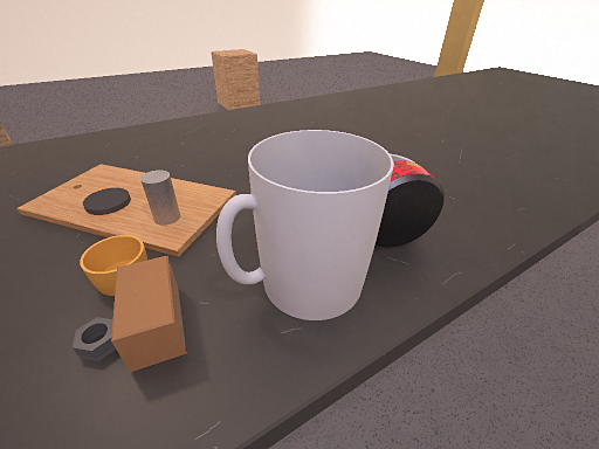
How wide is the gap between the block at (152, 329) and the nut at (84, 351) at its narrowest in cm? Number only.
0.8
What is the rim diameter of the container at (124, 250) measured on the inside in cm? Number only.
4.5
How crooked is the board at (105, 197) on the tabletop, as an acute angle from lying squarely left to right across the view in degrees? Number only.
19
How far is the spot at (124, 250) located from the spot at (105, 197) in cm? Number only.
10.9
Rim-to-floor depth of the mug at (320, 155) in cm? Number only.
11.7
